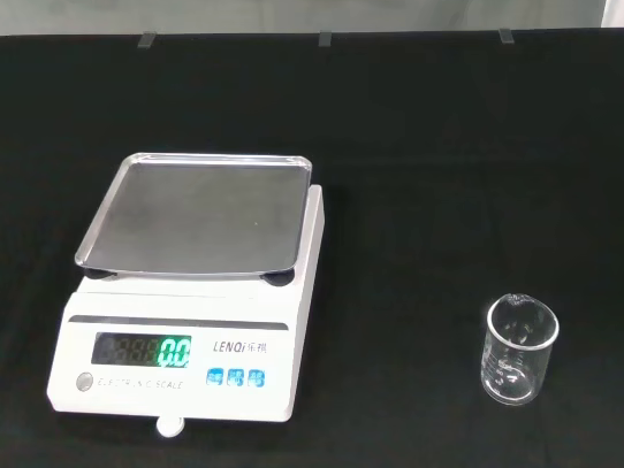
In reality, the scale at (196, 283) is 0.186 metres wide.
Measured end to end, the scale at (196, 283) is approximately 0.265 metres.
